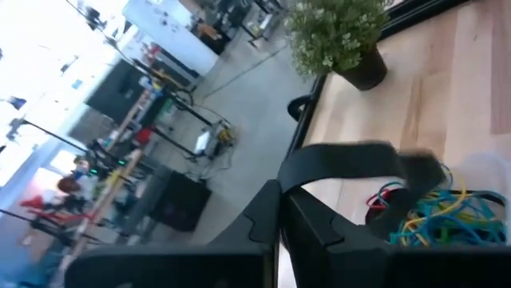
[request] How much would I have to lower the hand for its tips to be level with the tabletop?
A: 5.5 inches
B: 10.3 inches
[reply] B
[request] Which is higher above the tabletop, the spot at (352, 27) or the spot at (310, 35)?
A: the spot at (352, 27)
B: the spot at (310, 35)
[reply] B
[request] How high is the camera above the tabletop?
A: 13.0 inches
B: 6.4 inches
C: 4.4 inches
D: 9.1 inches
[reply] A
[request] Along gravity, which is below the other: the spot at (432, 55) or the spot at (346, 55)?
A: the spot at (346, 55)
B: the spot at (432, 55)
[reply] B
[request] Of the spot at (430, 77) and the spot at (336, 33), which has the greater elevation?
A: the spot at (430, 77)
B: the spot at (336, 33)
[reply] B
